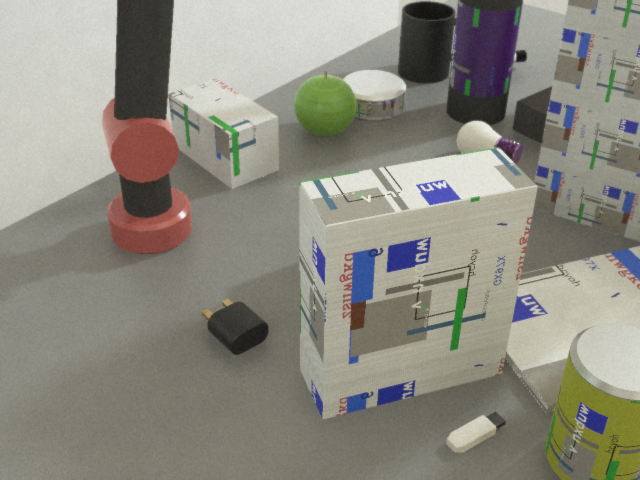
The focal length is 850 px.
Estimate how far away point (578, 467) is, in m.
0.61
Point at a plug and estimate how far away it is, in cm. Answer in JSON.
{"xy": [474, 432], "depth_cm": 65.5}
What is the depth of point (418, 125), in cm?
107.0
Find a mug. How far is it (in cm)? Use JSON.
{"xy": [426, 41], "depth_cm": 113.1}
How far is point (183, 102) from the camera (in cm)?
96.3
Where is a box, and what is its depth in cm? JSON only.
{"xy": [409, 277], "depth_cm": 61.7}
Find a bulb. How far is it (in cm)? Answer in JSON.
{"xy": [486, 139], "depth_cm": 97.4}
